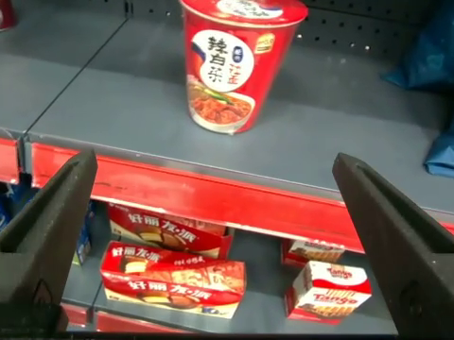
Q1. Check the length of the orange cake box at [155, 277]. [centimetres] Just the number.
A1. 25.2

